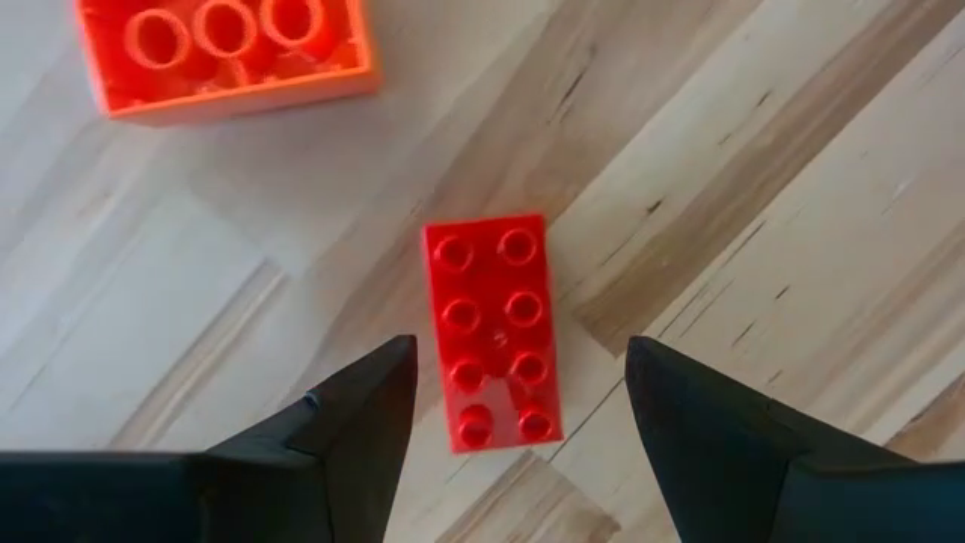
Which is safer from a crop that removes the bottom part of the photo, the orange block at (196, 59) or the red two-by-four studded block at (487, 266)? the orange block
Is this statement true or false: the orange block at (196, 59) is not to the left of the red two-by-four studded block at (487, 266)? false
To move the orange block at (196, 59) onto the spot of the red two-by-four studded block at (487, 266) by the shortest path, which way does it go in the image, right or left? right
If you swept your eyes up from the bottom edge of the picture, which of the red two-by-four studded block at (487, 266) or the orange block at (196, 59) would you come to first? the red two-by-four studded block
